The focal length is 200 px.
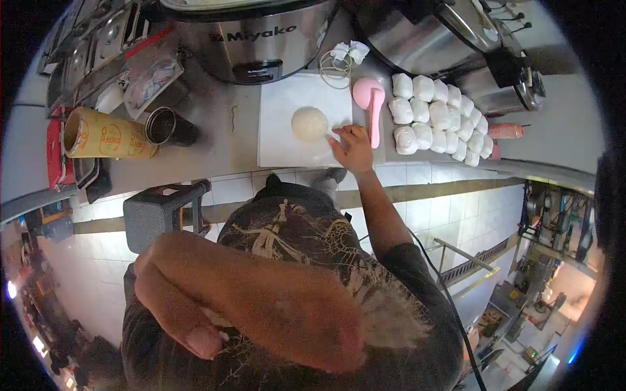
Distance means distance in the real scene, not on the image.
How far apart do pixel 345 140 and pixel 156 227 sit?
88.5 centimetres

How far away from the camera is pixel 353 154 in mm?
478

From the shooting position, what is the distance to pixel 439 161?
140.4cm

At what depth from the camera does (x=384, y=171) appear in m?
1.398

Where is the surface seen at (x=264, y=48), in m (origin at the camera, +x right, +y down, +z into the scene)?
(-0.096, -0.362, 0.362)

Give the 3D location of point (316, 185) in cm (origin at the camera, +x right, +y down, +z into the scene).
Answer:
(6.8, -10.5, 128.3)

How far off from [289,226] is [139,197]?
2.716ft

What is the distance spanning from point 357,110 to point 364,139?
0.363 ft

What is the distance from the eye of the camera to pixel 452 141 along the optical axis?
564 millimetres

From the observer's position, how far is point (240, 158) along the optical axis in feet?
1.711

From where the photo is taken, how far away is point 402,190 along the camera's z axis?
1534 millimetres

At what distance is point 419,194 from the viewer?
1.581 metres

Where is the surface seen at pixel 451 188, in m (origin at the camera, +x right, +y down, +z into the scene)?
(1.491, -0.145, 1.650)

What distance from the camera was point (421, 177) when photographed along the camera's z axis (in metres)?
1.468

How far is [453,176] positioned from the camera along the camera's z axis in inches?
59.63
